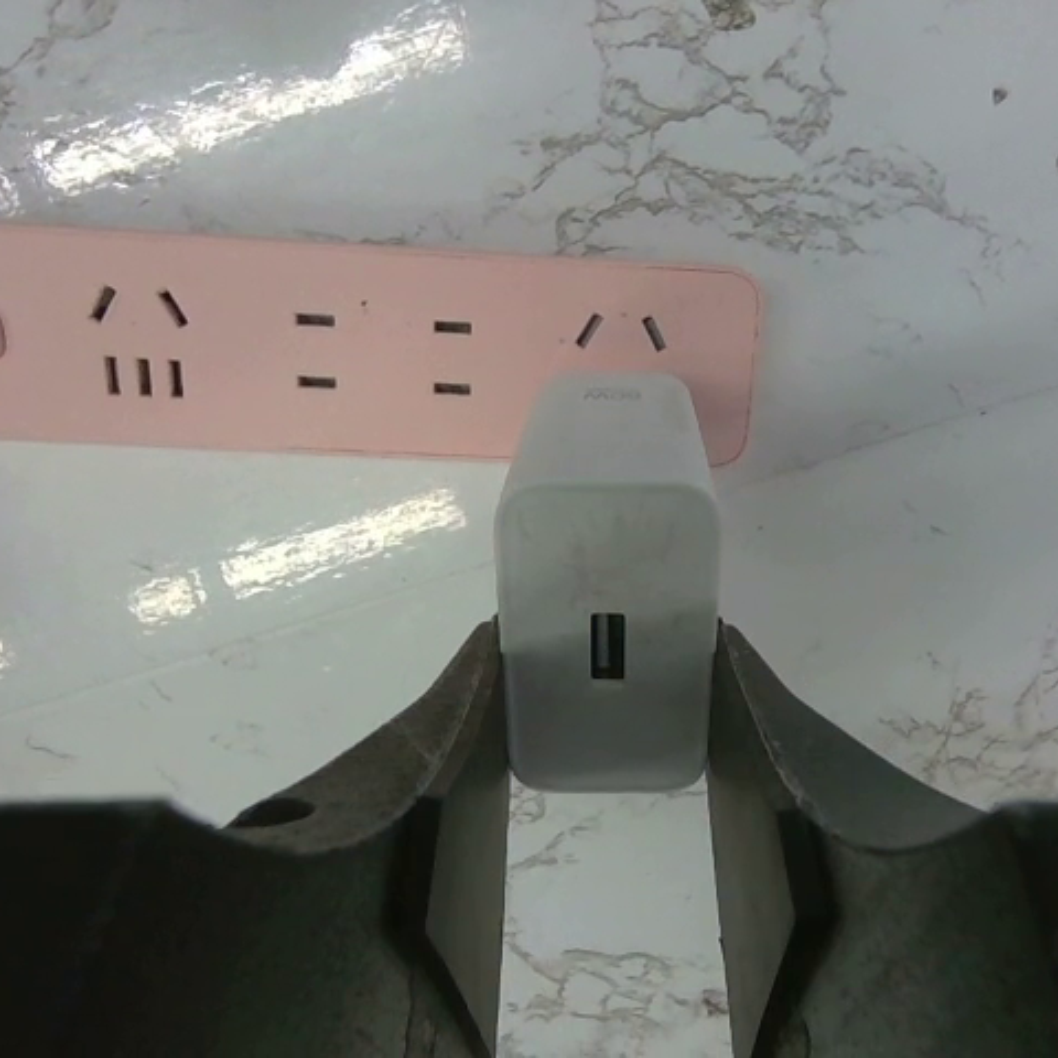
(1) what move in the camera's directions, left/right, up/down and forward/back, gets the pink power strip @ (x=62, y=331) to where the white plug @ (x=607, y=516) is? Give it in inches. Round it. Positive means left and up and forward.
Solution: [-4, -2, -2]
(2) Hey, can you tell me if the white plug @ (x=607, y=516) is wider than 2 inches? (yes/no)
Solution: no
